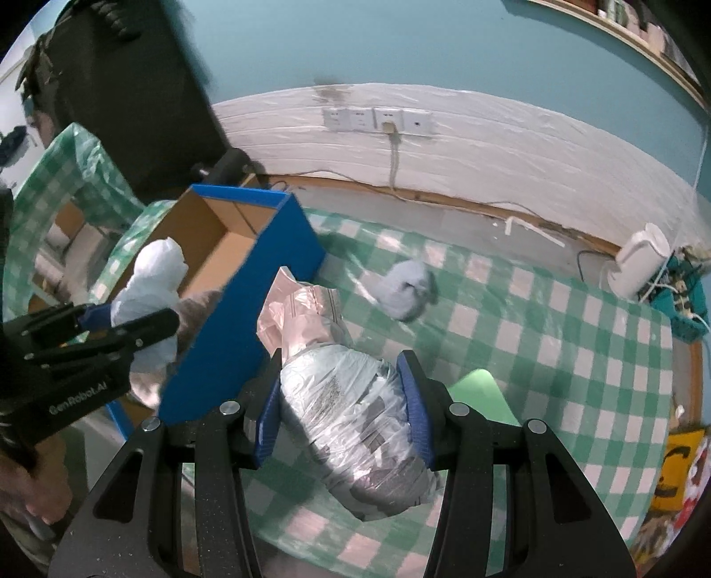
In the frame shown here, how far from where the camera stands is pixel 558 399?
0.740ft

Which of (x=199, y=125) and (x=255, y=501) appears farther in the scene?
(x=199, y=125)

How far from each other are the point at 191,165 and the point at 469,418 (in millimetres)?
1149

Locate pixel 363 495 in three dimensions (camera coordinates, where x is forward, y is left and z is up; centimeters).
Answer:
(7.1, -0.6, -6.8)

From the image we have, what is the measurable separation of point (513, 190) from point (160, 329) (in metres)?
0.909

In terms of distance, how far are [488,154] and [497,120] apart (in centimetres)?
11.9

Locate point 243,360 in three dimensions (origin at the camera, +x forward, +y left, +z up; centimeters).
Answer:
(26.8, 10.6, -7.6)

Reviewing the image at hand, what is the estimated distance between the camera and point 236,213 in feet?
1.206

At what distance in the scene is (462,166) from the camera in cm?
72.1

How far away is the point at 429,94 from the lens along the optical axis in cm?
56.6

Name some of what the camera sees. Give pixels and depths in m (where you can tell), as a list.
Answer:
- green checked tablecloth (555, 338): 0.256 m
- white kettle (639, 262)

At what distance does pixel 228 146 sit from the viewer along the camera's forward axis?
1000 millimetres

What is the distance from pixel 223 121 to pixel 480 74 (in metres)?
0.945

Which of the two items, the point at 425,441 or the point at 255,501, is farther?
the point at 255,501

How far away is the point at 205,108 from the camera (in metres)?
0.807

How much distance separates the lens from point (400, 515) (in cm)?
19.9

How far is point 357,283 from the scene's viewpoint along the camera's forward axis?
332 mm

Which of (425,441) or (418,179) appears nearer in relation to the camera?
(425,441)
